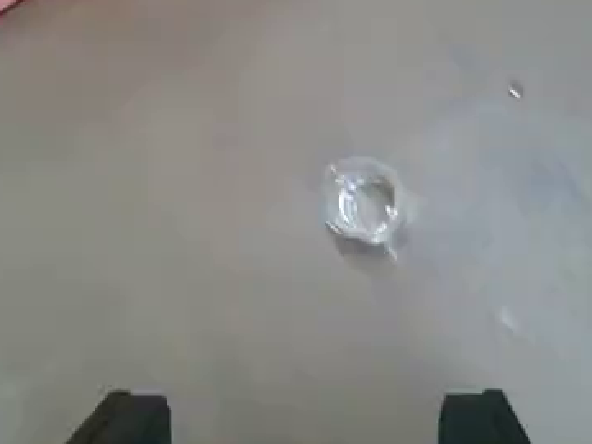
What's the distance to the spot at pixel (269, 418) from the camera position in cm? Approx. 34.0 cm
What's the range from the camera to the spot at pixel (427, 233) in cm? Approx. 33.3 cm
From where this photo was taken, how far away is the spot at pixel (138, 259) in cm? Approx. 37.5 cm
